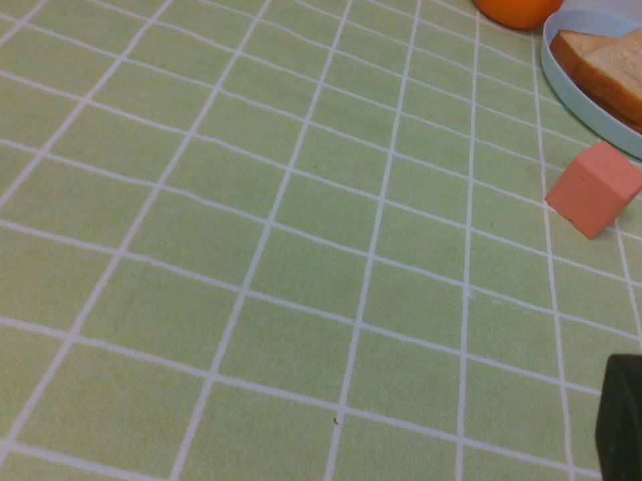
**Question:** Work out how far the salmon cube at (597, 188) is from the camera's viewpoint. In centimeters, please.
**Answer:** The z-distance from the camera to the salmon cube at (597, 188) is 33.5cm.

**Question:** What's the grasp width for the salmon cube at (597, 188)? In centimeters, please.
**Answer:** To fit around the salmon cube at (597, 188), the fingers should spread 4.7cm.

